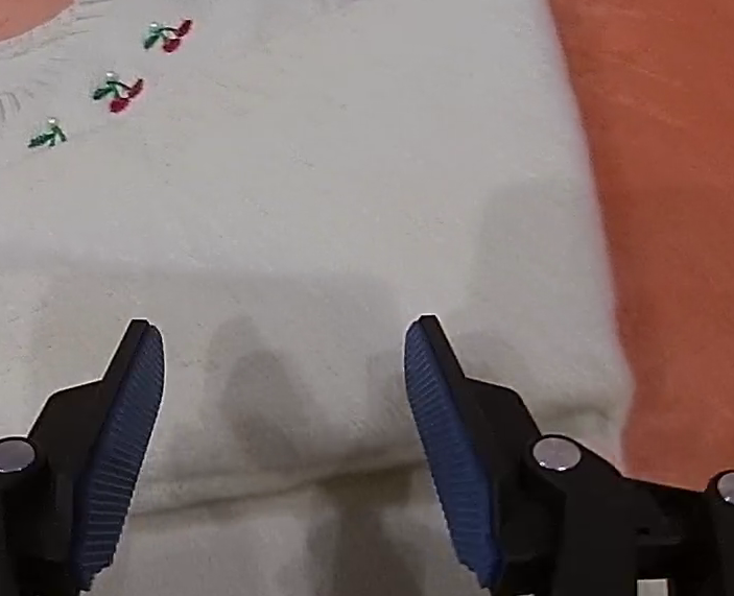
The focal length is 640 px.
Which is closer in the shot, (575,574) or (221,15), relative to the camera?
(575,574)

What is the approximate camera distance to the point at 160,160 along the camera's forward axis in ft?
0.607

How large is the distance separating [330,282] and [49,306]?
3.18 inches

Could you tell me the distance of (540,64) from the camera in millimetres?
176

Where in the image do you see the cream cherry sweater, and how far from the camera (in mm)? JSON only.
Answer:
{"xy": [178, 218], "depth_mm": 173}

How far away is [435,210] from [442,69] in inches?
1.98

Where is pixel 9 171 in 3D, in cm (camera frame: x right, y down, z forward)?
(-12.4, -4.0, 19.6)

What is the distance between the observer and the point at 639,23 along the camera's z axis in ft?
0.706

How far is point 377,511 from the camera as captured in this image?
138mm

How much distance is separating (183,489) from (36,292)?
7.5 centimetres

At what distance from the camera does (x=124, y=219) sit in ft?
0.579

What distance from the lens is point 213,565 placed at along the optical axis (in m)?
0.136

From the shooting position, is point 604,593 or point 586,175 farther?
point 586,175

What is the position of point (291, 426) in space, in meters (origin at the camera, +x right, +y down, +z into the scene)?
(-0.016, 0.029, 0.143)

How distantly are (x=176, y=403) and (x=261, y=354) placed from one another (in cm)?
2.4

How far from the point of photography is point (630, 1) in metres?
0.222

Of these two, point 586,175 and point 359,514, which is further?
point 586,175

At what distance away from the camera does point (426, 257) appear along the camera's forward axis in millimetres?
156
